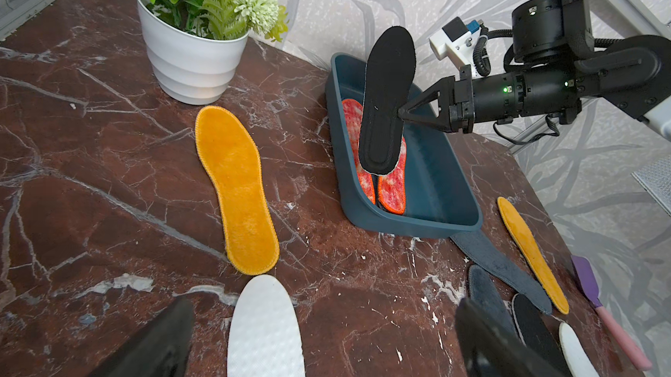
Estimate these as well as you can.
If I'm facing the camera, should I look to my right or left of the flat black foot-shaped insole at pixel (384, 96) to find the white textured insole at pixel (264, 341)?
right
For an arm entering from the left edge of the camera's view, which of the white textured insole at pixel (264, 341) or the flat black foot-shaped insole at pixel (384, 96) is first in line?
the white textured insole
